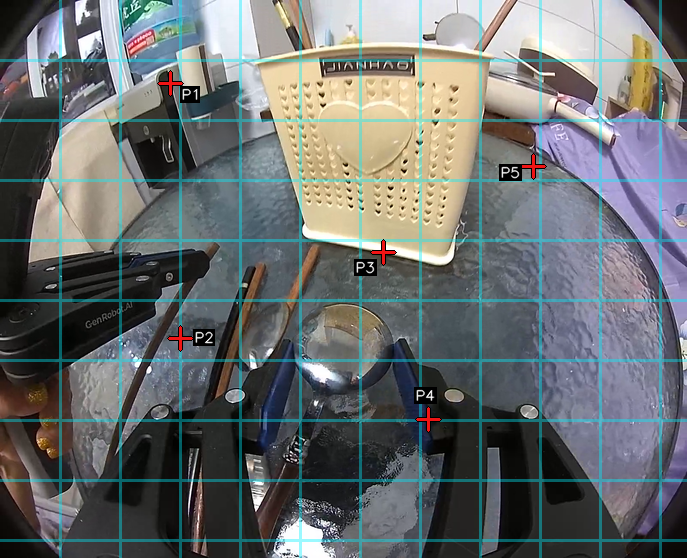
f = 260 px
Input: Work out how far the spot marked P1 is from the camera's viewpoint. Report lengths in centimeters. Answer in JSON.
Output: {"answer_cm": 47.5}
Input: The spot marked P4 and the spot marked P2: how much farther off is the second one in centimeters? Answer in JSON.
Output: {"answer_cm": 11.0}
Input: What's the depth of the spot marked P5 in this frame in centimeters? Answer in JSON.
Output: {"answer_cm": 32.1}
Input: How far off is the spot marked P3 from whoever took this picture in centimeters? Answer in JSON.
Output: {"answer_cm": 21.1}
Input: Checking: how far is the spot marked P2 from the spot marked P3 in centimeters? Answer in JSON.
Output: {"answer_cm": 17.9}
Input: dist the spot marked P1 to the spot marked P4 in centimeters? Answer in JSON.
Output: {"answer_cm": 88.5}
